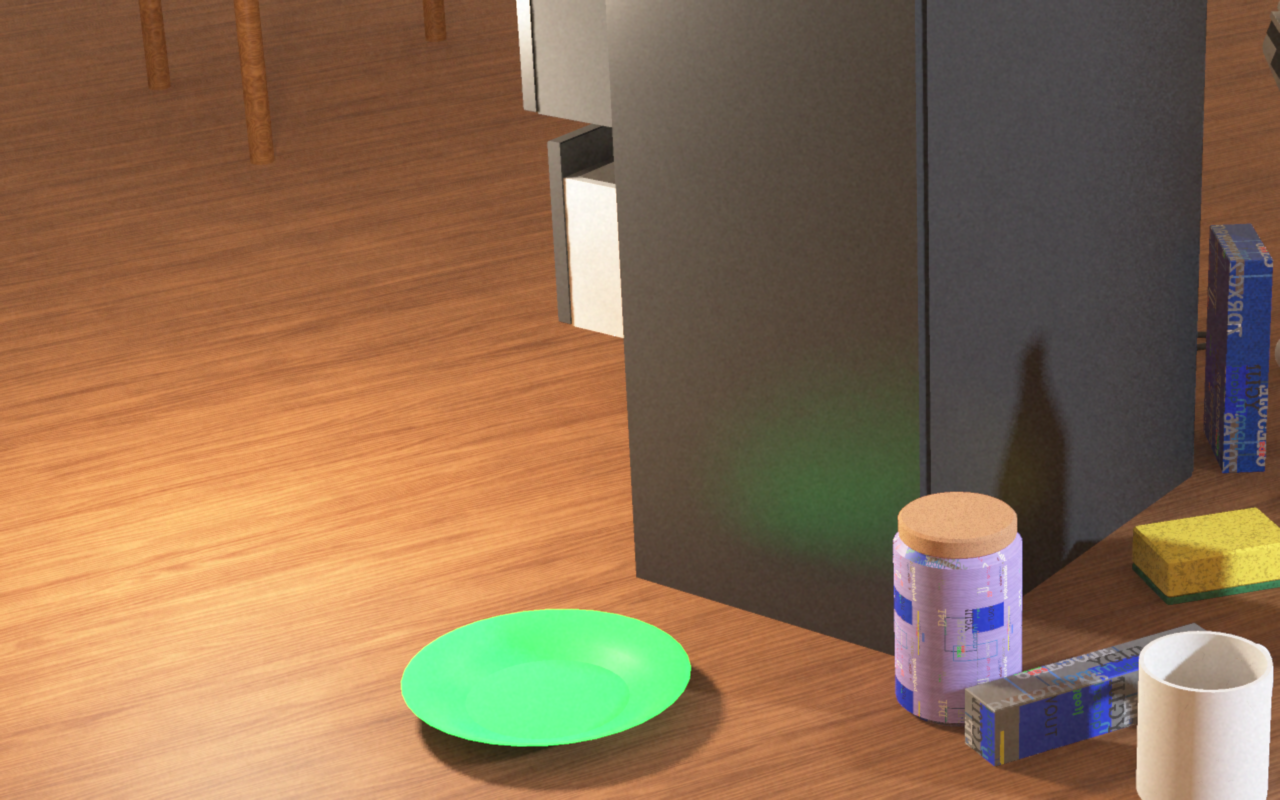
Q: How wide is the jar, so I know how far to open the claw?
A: 0.09 m
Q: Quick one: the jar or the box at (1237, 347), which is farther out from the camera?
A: The box
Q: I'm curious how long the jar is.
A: 0.16 m
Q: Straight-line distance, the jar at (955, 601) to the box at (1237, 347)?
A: 0.49 m
